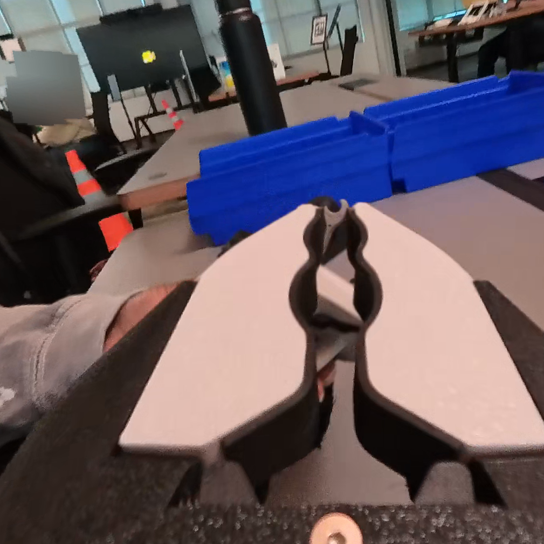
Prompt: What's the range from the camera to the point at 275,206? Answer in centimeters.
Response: 60.1 centimeters

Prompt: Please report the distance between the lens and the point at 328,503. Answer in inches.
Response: 9.7 inches

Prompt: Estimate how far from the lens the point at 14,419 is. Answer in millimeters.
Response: 319 millimeters

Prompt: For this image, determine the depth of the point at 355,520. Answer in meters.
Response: 0.053 meters

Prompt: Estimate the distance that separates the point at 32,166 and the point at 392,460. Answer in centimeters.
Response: 133.5 centimeters

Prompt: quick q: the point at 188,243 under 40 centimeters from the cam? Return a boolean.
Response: False

